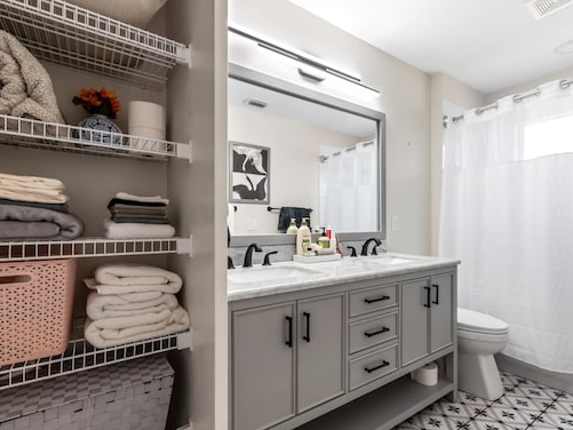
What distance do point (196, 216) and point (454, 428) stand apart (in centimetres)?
173

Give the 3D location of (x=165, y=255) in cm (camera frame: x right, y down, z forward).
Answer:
(-51, 17, 140)

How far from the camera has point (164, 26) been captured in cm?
142

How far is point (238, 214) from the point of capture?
1.70 meters

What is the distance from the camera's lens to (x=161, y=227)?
1.13 m

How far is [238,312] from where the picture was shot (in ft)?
3.52

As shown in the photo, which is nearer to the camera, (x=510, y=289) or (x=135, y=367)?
(x=135, y=367)

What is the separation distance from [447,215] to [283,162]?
1.55m

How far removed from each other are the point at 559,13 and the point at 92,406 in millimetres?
2886

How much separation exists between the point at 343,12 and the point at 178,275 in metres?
1.75

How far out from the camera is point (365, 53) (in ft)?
7.29

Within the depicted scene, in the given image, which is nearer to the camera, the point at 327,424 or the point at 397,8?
the point at 327,424

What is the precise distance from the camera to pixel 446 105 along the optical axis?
262cm

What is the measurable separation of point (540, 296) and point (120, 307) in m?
2.46

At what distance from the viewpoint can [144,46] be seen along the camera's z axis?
1032mm

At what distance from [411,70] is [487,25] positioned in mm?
629

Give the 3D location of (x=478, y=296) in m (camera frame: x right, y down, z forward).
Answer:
(1.48, 0.63, 2.38)

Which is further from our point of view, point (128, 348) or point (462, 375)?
point (462, 375)

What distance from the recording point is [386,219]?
231cm

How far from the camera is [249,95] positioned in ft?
5.72

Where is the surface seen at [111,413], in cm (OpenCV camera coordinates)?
(-53, 60, 101)

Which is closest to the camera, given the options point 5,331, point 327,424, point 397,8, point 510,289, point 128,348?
point 5,331

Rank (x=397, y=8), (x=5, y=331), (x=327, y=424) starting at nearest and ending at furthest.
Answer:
(x=5, y=331), (x=327, y=424), (x=397, y=8)
